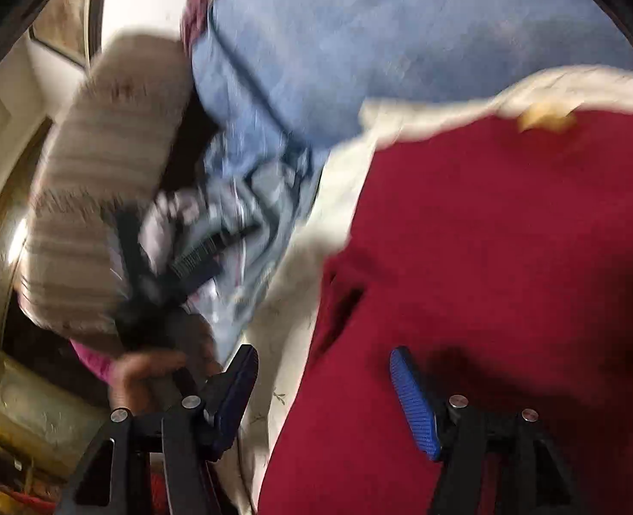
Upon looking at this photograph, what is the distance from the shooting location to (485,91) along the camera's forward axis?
21.8 centimetres

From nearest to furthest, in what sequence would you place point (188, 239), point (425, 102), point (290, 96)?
point (425, 102) < point (290, 96) < point (188, 239)

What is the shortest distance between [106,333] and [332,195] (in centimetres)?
53.4

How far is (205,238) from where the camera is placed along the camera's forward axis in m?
0.198

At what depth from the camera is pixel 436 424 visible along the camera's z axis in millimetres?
62

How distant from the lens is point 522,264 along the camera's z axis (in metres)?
0.111

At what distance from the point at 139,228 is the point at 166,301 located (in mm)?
69

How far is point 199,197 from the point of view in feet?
1.570

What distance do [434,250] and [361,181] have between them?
18.4cm

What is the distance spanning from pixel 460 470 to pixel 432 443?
0.018 meters

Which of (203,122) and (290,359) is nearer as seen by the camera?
(290,359)

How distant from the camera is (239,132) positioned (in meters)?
0.517

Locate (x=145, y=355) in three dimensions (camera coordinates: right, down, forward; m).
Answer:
(-0.138, 0.075, 0.169)

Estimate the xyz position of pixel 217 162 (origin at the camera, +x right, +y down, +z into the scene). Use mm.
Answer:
(-211, -207, 514)

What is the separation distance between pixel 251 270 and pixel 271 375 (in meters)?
0.209

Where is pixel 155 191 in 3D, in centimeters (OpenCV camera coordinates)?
(-34.7, -15.0, 48.3)

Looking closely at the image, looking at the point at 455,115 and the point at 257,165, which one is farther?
the point at 257,165

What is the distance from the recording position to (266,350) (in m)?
0.262

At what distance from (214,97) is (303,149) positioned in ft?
0.885

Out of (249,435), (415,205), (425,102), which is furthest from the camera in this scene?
(425,102)

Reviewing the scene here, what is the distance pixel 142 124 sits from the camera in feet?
1.440

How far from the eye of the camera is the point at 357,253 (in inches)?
7.81

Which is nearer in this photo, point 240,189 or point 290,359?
point 290,359
